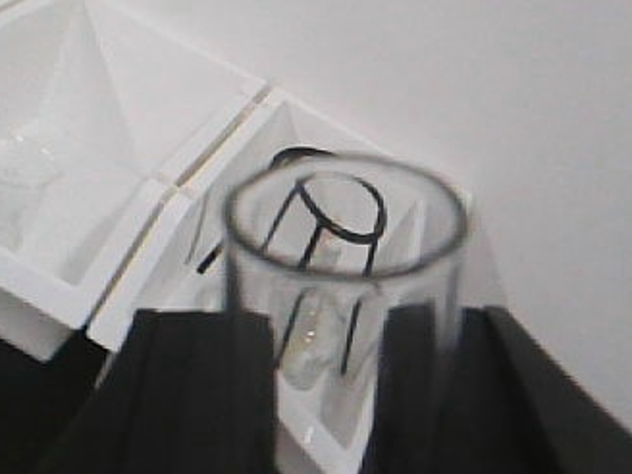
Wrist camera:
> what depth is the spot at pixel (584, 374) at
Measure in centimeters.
69.2 cm, roughly.
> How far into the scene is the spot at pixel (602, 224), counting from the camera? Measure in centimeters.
It's roughly 63.4 cm from the lens.
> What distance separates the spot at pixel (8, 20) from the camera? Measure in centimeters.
It's 56.2 cm away.
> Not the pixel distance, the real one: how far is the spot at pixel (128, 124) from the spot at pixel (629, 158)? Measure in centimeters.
Straight line: 33.9 cm.
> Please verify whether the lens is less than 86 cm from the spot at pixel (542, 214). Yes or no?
yes
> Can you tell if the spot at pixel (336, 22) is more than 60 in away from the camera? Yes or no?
no
